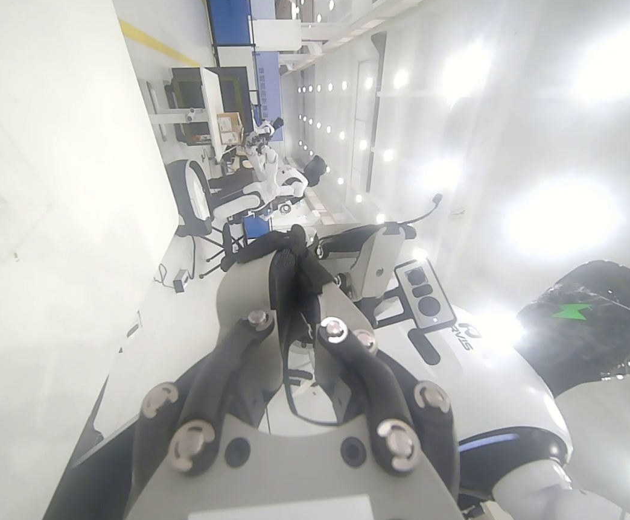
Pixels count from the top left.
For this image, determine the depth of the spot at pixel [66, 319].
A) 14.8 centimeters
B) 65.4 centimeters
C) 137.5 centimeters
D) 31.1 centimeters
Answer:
D) 31.1 centimeters
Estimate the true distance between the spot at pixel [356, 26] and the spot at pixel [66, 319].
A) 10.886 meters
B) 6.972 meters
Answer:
B) 6.972 meters
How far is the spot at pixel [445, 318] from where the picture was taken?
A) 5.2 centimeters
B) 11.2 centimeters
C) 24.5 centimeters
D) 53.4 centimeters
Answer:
C) 24.5 centimeters
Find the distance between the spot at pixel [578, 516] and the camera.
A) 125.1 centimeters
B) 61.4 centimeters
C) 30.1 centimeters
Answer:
C) 30.1 centimeters
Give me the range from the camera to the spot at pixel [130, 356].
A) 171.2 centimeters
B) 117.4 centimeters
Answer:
A) 171.2 centimeters
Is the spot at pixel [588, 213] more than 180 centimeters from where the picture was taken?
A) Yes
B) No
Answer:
A) Yes
